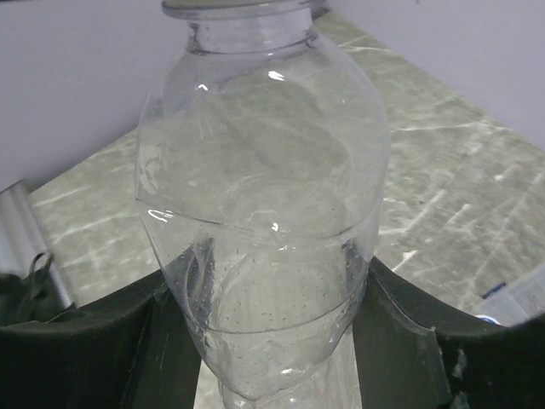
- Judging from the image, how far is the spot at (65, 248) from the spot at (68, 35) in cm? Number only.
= 32.8
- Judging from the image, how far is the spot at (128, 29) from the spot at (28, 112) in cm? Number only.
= 20.9
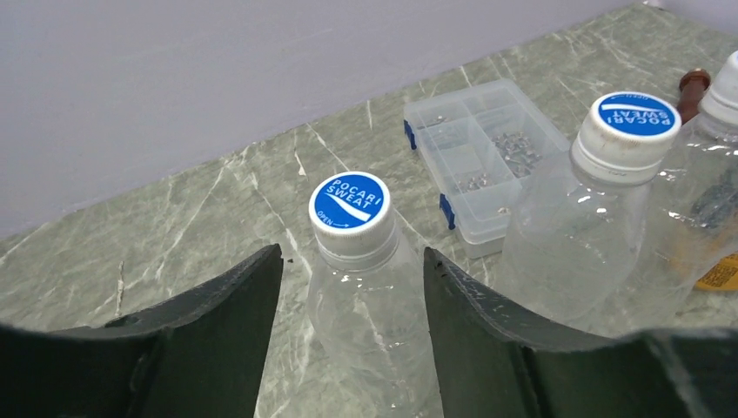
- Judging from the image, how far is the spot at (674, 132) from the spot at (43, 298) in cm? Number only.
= 53.5
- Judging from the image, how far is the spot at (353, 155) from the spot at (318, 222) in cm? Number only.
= 35.0
